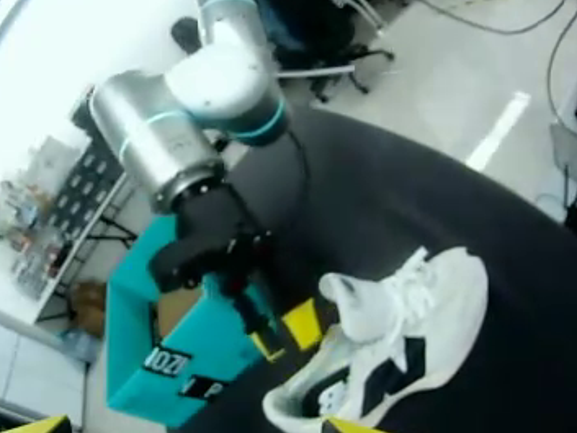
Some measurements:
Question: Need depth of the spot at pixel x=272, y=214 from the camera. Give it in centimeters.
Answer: ~74.1 centimetres

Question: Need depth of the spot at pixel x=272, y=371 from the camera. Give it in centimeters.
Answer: ~49.3 centimetres

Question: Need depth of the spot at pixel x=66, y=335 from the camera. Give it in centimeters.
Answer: ~271.2 centimetres

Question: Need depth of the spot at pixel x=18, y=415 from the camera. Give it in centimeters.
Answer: ~179.6 centimetres

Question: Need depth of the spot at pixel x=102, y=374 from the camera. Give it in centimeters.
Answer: ~252.9 centimetres

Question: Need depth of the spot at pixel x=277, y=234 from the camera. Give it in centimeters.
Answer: ~69.0 centimetres

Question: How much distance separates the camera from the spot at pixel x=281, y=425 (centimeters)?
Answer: ~30.7 centimetres

